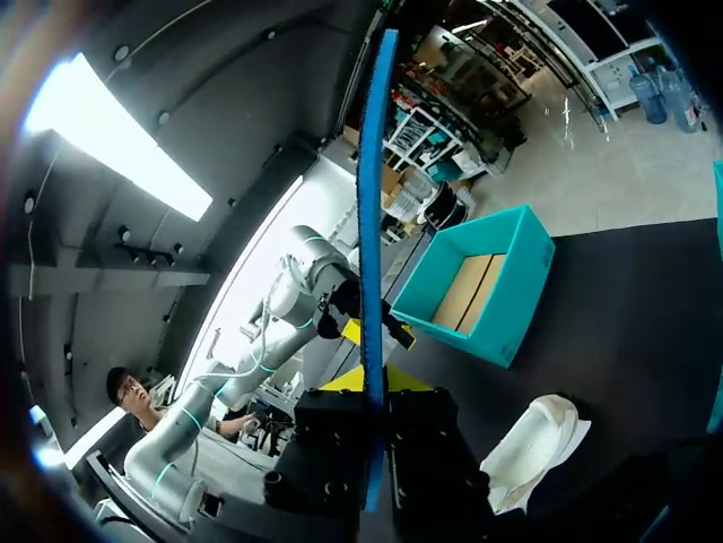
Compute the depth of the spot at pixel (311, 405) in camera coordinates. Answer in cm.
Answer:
7
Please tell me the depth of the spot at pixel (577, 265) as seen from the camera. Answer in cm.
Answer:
35
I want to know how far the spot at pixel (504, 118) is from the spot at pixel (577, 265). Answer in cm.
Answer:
465
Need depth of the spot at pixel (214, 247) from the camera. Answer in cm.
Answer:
401
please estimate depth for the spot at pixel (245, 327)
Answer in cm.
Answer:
130
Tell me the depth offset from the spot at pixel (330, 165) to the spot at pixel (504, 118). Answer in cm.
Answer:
-141
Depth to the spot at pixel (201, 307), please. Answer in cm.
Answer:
395
